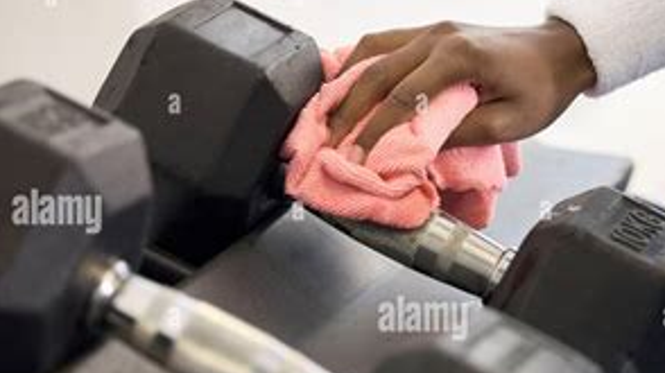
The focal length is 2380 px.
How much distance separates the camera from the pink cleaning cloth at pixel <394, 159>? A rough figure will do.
About 114 cm

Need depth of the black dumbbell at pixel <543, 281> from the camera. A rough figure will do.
About 111 cm

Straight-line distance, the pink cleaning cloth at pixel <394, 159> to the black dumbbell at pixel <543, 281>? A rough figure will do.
About 10 cm

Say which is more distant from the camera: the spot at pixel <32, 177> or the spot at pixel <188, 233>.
The spot at pixel <188, 233>

